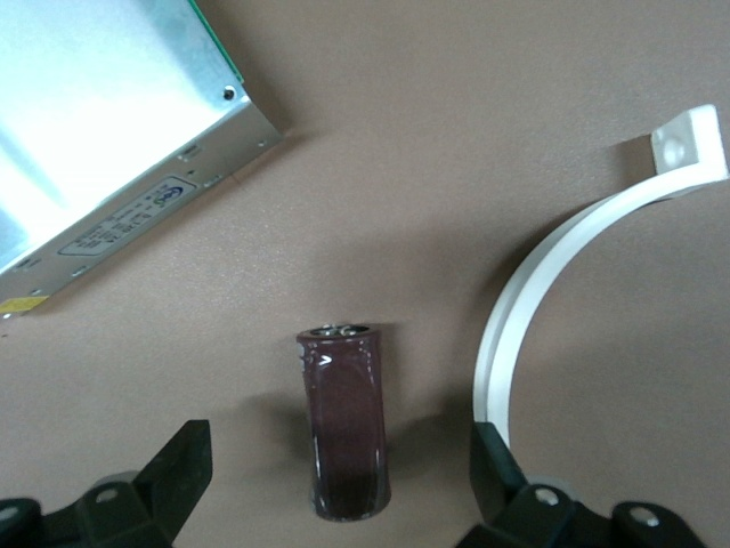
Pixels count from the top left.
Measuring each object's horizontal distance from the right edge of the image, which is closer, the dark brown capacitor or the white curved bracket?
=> the white curved bracket
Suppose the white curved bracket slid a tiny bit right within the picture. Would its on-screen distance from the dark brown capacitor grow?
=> yes
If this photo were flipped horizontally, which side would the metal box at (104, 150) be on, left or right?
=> right
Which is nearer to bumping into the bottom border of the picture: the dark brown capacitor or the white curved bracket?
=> the dark brown capacitor
